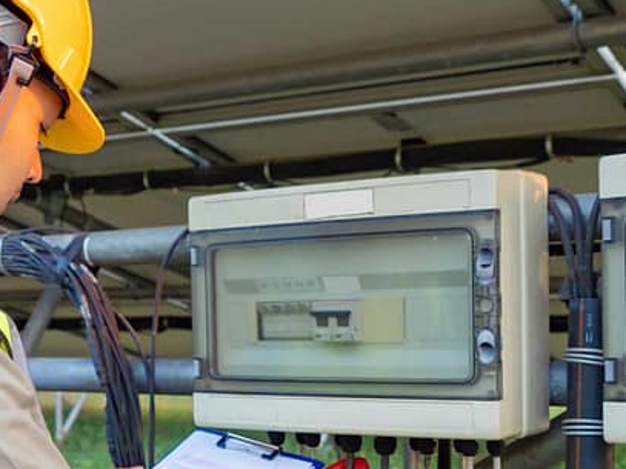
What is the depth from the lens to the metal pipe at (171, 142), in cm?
314.8
